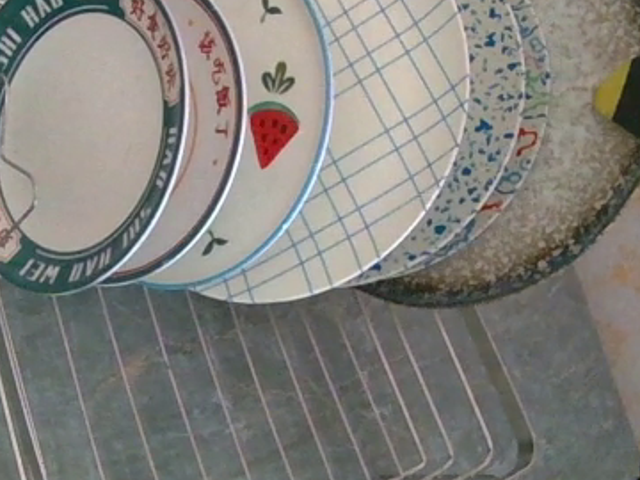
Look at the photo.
Input: Sweeping your eyes across from the right edge, would the multicolour squiggle plate at (532, 143) be seen before or after the midpoint? Format: JSON
Output: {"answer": "before"}
Input: If I add a logo on one half, which half keeps it off the part of the multicolour squiggle plate at (532, 143), right or left? Format: JSON
Output: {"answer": "left"}
Input: What sign is the brown speckled plate at (594, 9)'s horizontal offset from centre if rightward counts as positive, positive or negative? Format: JSON
Output: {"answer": "positive"}
